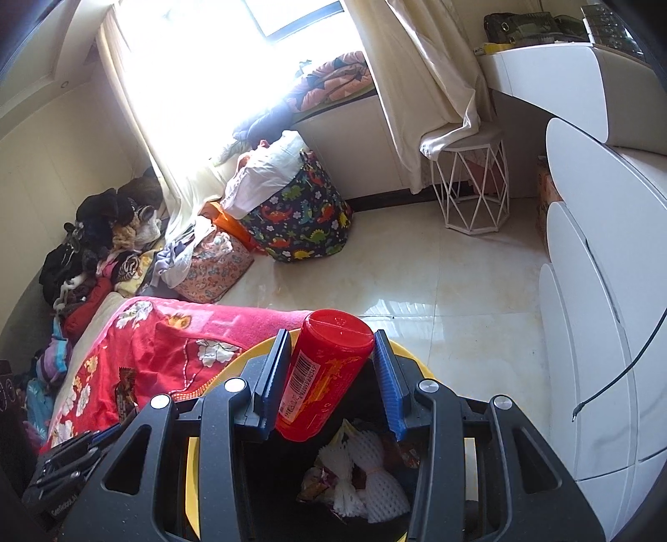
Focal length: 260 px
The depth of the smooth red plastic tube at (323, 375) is 0.110 m.
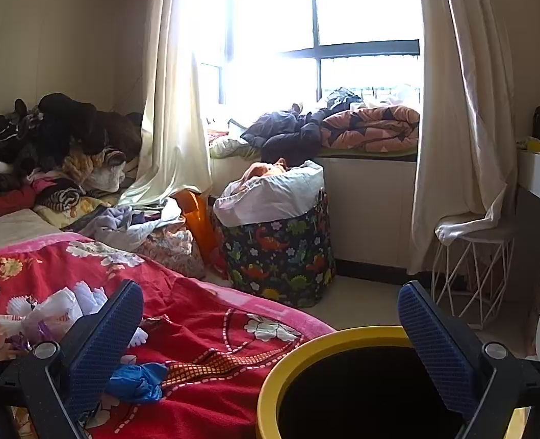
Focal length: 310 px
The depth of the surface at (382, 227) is 1.485 m.
